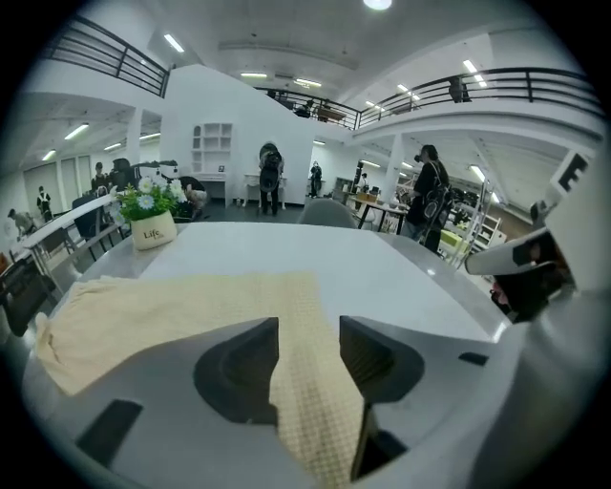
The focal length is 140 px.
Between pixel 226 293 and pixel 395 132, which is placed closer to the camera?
pixel 226 293

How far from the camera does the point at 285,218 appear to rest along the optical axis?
2953 mm

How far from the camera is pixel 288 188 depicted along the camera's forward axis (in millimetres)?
3654

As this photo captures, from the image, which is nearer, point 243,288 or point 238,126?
point 243,288

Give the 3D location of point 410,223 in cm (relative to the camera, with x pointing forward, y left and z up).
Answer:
(115.4, -92.9, 20.9)

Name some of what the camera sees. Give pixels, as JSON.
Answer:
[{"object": "pants", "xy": [171, 306]}]

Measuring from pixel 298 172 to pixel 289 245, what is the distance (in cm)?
368.1

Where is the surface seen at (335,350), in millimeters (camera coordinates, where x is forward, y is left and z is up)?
(159, -33, -132)

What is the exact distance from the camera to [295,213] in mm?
3379

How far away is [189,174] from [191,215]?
162.6cm

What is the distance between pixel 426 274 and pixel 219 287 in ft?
1.75

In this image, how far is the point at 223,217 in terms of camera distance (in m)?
2.45

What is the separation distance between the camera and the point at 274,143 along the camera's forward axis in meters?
3.02

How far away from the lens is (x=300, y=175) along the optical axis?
3.56 m

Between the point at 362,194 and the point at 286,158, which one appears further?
the point at 286,158

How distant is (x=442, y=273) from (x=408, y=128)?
371.5 cm

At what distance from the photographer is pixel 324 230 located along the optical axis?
534 millimetres

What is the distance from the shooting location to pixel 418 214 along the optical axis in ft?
3.54
